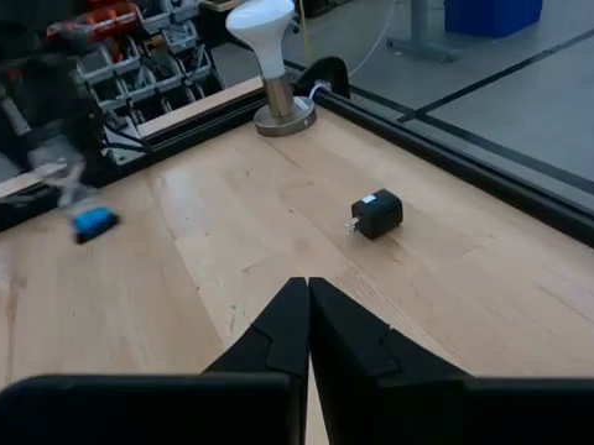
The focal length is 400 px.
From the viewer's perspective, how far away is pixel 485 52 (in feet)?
9.007

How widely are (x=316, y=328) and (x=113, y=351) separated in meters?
0.329

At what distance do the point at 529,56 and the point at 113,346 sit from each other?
9.724 ft

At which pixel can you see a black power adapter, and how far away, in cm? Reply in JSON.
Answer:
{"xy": [376, 213], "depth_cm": 38.3}

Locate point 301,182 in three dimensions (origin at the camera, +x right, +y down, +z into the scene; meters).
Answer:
(0.004, -0.049, 0.500)

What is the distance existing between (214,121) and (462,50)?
2745 mm

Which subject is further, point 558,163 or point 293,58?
point 293,58

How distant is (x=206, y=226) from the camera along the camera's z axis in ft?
1.538

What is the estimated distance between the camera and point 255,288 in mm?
378

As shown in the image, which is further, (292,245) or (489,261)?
(292,245)

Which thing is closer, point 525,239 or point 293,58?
point 525,239

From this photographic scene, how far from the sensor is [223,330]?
1.141 feet

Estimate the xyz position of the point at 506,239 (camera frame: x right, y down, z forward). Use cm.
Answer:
(18.4, 1.5, 36.7)

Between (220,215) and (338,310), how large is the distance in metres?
0.411

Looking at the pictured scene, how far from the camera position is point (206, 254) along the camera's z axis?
1.413 feet

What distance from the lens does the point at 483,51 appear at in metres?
2.772

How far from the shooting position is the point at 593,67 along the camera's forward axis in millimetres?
2303

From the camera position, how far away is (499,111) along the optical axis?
214.8cm
